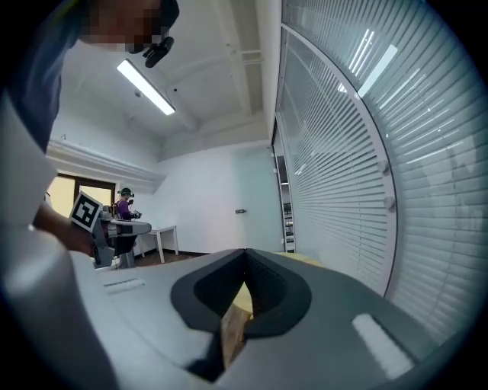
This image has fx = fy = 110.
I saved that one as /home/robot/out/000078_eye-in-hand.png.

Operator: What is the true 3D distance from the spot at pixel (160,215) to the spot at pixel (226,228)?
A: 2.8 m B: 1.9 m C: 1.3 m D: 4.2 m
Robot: B
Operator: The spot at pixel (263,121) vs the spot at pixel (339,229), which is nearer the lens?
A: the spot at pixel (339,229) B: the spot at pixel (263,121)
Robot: A
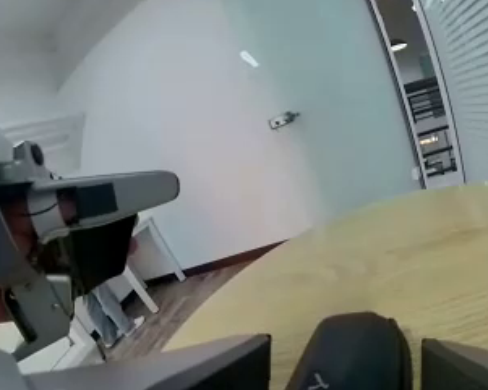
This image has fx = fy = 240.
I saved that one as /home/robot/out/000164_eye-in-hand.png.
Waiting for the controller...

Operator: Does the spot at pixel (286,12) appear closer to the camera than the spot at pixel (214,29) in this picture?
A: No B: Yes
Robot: B
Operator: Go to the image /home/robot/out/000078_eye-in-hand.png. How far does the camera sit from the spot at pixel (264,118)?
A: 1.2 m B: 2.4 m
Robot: B
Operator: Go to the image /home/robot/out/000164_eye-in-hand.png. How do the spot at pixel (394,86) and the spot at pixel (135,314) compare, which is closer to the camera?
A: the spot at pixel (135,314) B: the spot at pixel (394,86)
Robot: B
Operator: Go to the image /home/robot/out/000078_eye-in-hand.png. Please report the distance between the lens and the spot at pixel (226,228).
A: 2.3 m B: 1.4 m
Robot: A
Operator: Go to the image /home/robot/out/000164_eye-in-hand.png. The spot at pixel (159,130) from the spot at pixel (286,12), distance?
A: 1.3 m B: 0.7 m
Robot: A
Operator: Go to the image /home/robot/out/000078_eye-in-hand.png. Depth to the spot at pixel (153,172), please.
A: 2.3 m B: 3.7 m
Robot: A
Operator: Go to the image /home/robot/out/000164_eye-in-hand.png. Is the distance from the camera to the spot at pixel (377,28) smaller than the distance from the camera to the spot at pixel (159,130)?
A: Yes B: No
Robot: A
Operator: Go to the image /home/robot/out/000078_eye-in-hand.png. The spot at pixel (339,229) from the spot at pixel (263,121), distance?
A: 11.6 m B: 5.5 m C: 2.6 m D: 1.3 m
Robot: C
